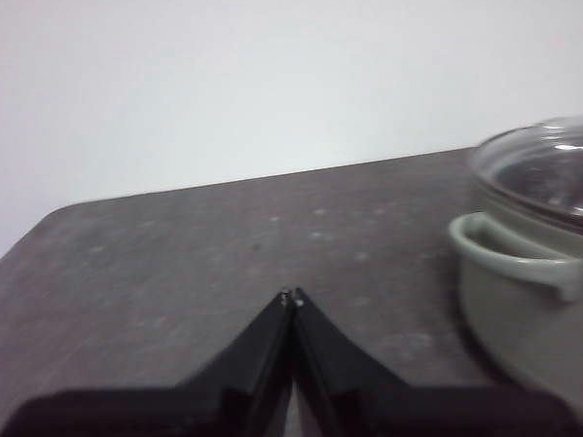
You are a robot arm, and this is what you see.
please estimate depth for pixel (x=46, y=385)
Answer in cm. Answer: 36.0cm.
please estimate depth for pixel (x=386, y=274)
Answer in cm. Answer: 45.4cm.
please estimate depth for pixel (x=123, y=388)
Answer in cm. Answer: 34.8cm.
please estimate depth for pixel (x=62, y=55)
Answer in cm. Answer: 67.9cm.
